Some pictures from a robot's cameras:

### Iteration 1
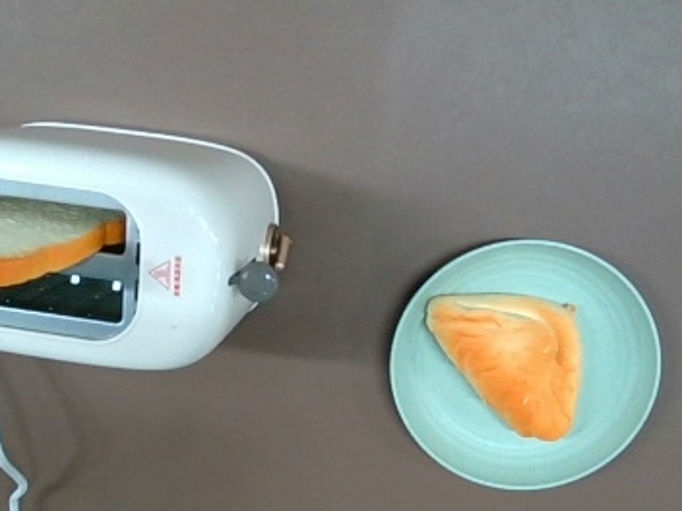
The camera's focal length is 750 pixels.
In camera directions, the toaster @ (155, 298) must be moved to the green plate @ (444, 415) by 7.6 inches right, 3.6 inches down and 6.3 inches forward.

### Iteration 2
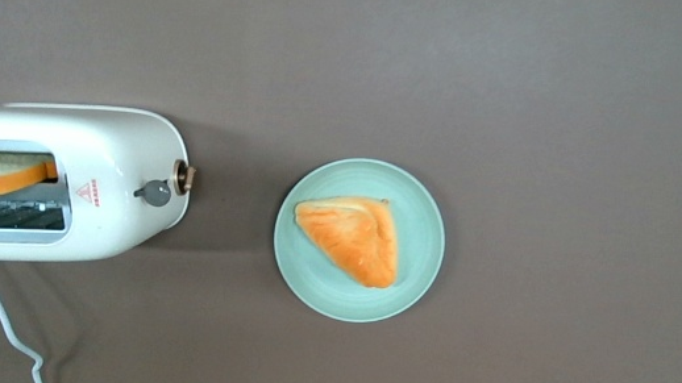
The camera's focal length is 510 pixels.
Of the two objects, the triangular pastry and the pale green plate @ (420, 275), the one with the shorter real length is the triangular pastry.
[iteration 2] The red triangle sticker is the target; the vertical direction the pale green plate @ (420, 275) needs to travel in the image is up.
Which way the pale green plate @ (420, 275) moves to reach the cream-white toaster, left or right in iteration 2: left.
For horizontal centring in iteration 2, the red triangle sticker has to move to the right.
